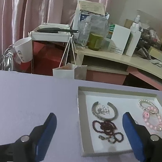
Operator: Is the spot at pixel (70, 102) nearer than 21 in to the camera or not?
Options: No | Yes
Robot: Yes
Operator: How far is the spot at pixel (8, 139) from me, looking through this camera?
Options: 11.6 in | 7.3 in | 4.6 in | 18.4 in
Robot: 7.3 in
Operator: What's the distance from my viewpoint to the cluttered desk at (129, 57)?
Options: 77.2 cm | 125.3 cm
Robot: 77.2 cm
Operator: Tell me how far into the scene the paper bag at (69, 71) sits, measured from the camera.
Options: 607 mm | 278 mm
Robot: 607 mm
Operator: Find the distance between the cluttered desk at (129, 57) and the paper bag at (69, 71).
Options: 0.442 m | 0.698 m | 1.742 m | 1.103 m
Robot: 0.442 m
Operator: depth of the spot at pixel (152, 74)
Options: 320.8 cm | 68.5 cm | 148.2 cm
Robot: 68.5 cm
